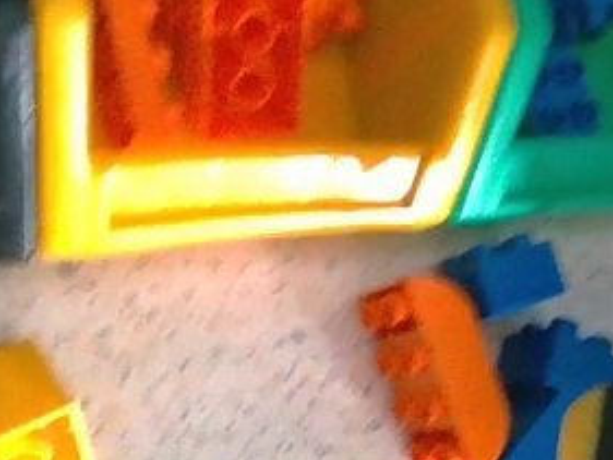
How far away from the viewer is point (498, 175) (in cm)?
25.7

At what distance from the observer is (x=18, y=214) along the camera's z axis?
20.5 cm

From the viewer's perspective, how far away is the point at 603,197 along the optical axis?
285 millimetres

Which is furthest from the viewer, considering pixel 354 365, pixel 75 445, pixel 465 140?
pixel 354 365

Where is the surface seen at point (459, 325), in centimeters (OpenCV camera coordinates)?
(4.7, 2.9, 25.5)

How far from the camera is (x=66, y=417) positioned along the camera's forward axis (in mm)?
213

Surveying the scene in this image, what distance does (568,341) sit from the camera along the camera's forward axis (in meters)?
0.269

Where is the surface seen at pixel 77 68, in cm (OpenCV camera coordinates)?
(-4.8, -3.4, 18.7)

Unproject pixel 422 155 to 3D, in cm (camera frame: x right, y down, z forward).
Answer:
(3.4, -2.1, 24.6)

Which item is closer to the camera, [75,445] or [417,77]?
[75,445]

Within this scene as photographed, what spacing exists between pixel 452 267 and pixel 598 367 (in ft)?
0.192

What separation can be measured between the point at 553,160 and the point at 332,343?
0.092m

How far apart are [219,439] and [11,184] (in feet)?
0.323

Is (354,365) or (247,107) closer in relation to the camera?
(247,107)

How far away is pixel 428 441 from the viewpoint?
0.861 feet

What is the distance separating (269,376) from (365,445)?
3.9 centimetres

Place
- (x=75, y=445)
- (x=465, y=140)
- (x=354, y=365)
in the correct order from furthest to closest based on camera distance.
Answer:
(x=354, y=365)
(x=465, y=140)
(x=75, y=445)

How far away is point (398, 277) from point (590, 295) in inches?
3.27

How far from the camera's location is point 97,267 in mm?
251

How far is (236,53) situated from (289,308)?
80mm

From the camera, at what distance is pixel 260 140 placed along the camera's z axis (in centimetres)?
25.5

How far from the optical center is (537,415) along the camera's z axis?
0.853 ft
